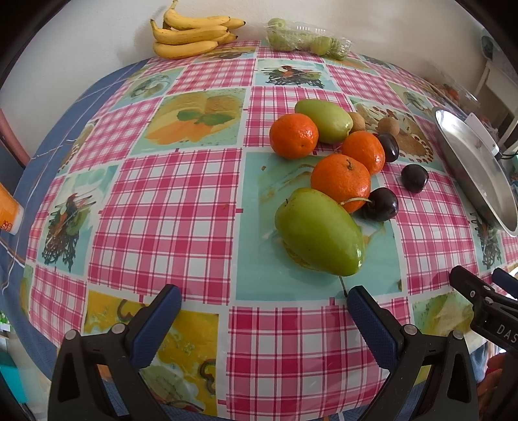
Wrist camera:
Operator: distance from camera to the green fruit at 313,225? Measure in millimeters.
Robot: approx. 94 millimeters
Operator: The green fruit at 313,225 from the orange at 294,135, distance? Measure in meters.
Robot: approx. 0.073 meters
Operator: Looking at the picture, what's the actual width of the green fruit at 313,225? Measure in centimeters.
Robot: approx. 3.4 centimeters
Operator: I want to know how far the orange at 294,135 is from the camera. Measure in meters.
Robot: approx. 0.128 meters
